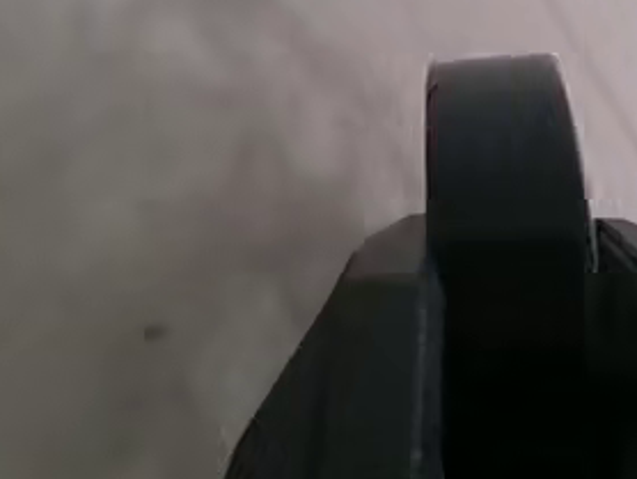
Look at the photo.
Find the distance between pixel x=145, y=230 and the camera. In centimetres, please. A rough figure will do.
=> 12 cm
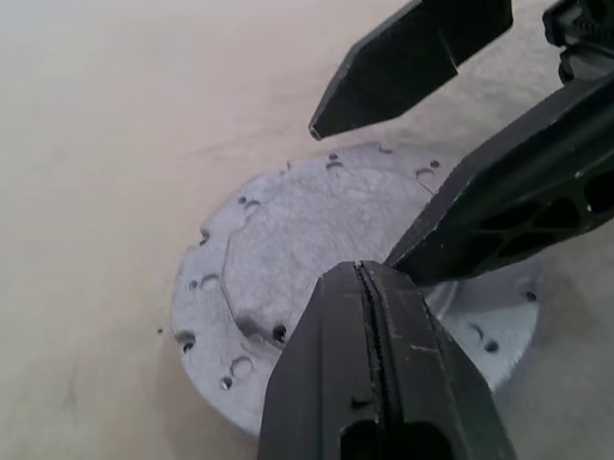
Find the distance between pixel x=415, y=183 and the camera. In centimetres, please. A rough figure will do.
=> 14 cm
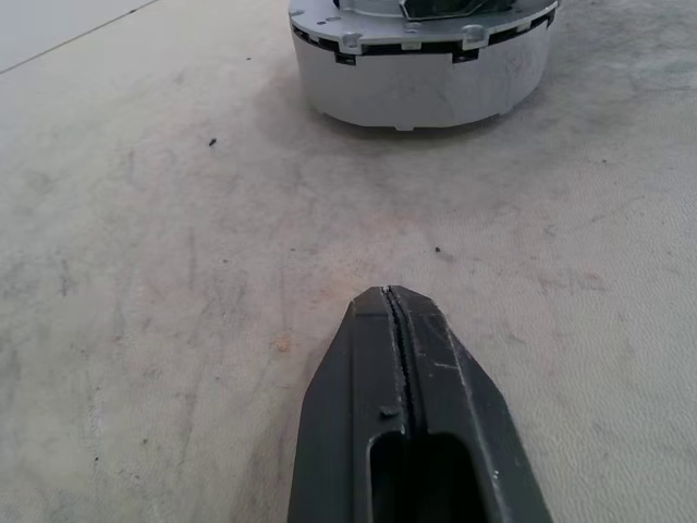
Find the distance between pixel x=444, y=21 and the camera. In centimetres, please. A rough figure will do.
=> 12 cm
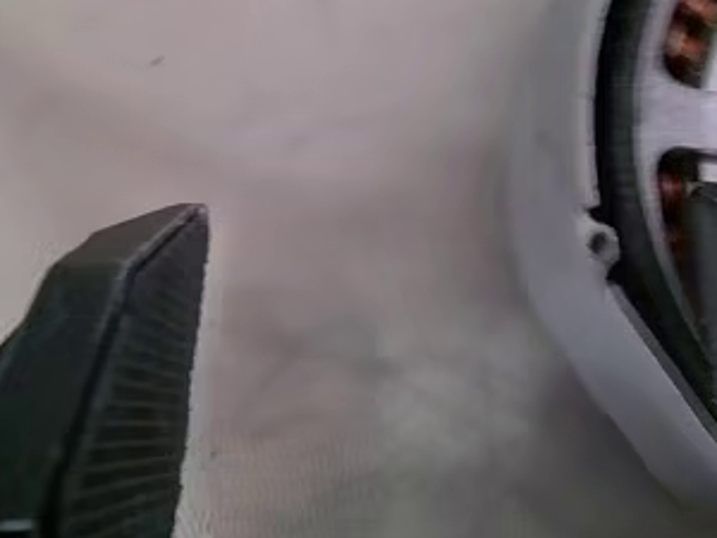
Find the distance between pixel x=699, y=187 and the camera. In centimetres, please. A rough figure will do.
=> 10 cm
